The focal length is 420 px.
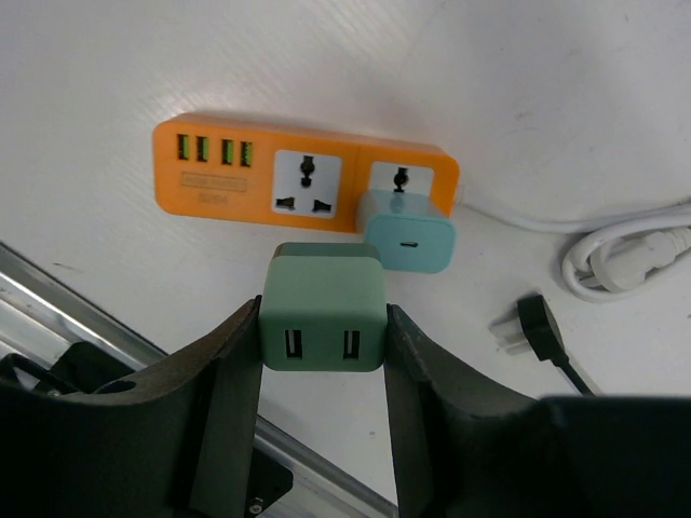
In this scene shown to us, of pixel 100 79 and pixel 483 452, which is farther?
pixel 100 79

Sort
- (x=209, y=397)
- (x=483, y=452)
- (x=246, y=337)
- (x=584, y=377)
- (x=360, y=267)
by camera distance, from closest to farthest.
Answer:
(x=483, y=452) < (x=209, y=397) < (x=246, y=337) < (x=360, y=267) < (x=584, y=377)

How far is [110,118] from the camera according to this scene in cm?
23.1

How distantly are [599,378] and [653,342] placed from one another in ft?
0.15

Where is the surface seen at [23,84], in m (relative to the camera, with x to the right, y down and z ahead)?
(-0.170, -0.094, 0.222)

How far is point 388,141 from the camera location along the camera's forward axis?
0.759 ft

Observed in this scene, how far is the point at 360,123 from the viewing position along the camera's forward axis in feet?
0.79

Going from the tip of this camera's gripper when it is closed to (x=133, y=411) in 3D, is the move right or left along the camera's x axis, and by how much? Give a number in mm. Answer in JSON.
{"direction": "left", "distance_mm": 21}

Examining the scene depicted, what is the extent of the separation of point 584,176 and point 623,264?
0.06m

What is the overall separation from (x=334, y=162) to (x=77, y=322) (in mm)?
206

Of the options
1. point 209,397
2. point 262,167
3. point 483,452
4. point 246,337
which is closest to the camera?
point 483,452

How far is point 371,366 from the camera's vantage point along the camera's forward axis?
0.443 ft

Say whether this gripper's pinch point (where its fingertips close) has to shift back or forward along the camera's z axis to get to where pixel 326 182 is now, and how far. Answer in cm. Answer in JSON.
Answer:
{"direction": "forward", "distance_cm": 7.2}

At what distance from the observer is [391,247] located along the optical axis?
0.19 metres

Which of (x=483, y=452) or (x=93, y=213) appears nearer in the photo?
(x=483, y=452)

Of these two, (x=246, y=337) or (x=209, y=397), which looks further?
(x=246, y=337)

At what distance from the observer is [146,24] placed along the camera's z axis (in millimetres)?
215

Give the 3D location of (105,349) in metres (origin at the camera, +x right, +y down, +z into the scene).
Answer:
(-0.165, 0.060, 0.289)

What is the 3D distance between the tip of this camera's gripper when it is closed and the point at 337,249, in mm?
23

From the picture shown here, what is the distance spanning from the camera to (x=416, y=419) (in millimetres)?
85

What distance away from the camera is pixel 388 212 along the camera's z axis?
0.19 m

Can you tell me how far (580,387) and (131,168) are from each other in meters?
0.34

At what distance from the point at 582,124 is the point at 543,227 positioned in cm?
6.4

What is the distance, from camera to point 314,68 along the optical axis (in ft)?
0.74

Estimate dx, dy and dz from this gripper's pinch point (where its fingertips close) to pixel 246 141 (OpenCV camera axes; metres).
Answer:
(-0.043, -0.078, 0.062)

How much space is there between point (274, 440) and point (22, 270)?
0.21 meters

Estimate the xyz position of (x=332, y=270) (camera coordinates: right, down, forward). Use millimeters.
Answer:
(-4, 3, 142)
